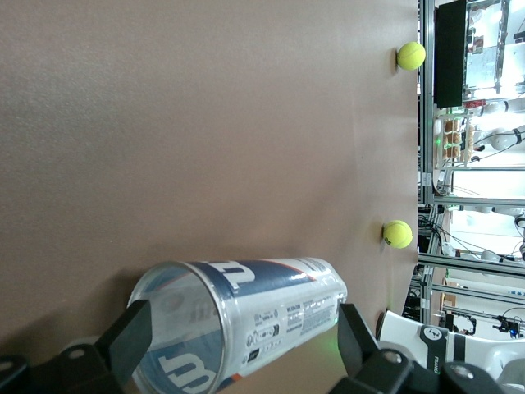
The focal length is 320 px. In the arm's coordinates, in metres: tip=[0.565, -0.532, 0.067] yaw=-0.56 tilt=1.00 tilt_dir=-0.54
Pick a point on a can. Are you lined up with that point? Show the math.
Can: pixel (226, 318)
Where the gripper would land if it went straight down: (245, 320)
Gap right in the picture ≈ -0.014 m
Gap up in the picture ≈ 0.007 m
Picture right, in the arm's axes = (cos(yaw), sin(yaw)) = (cos(-0.56), sin(-0.56)) = (0.847, -0.531)
Picture up, in the arm's axes = (-sin(yaw), cos(yaw)) = (0.531, 0.847)
Move = gap right × picture right + gap up × picture up = -0.014 × (0.847, -0.531) + 0.007 × (0.531, 0.847) = (-0.008, 0.013) m
Target = tip + move = (0.565, -0.532) + (-0.008, 0.013) = (0.557, -0.519) m
Distance to move = √((-0.008)² + 0.013²) = 0.015 m
Lined up (within 0.02 m)? 0.015 < 0.02, so yes
